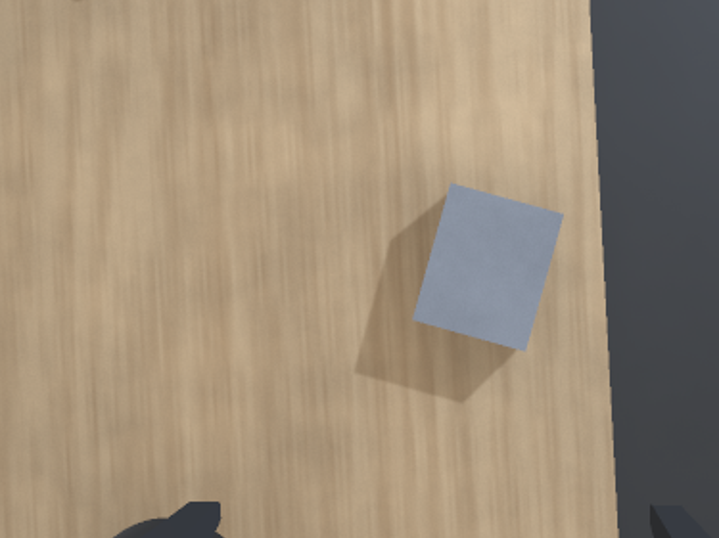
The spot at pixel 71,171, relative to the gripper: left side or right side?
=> Left, judging by the image.
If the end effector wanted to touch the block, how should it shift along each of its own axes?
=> It needs 0.4 inches to the right, 0.3 inches up and 7.5 inches forward.
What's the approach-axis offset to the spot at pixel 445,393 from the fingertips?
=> 8.0 inches more.
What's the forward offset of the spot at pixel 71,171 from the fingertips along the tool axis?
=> 8.8 inches along the approach axis.
